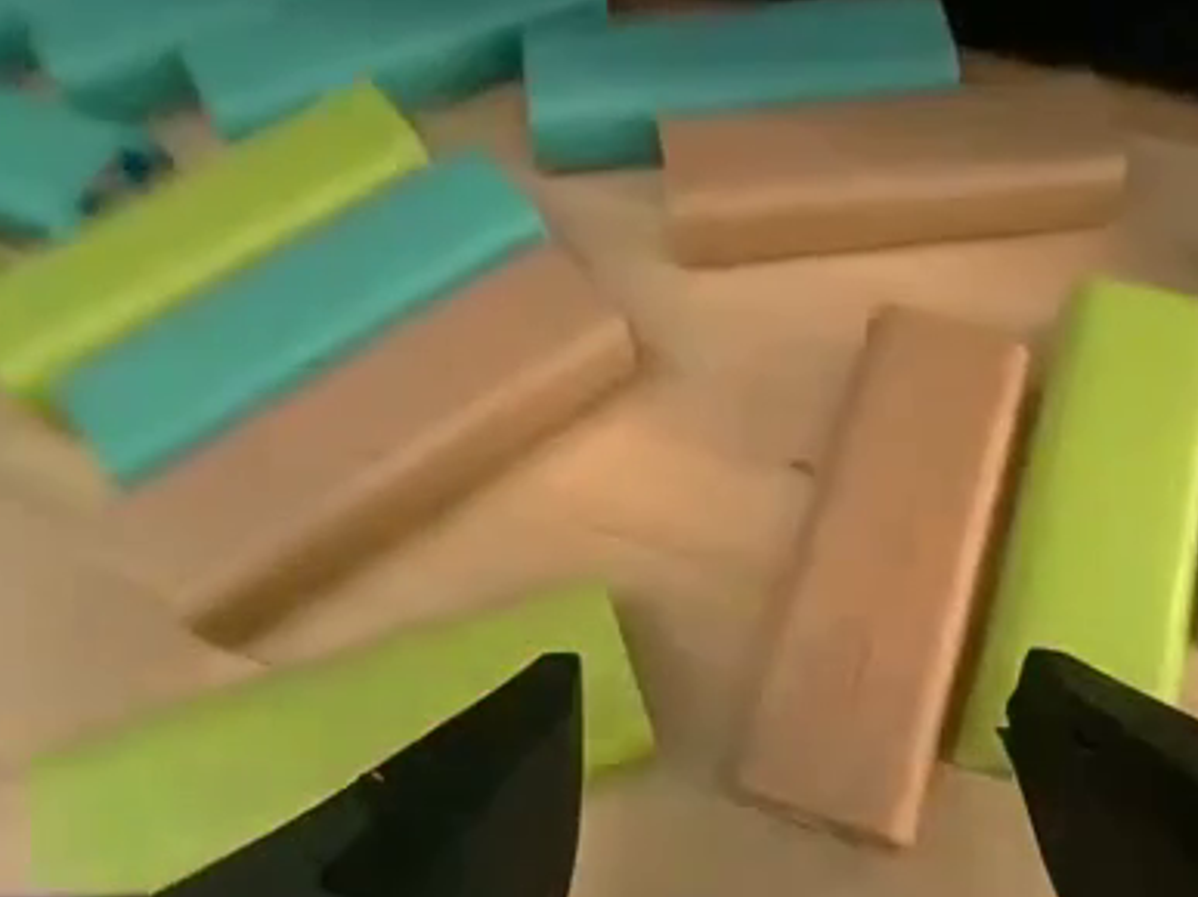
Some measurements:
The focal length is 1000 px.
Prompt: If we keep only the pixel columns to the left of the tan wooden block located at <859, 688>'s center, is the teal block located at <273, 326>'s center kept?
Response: yes

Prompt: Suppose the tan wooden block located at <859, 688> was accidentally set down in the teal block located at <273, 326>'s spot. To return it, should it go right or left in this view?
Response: right

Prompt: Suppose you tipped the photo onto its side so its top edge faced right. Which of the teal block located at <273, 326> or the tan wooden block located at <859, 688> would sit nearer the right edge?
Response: the teal block

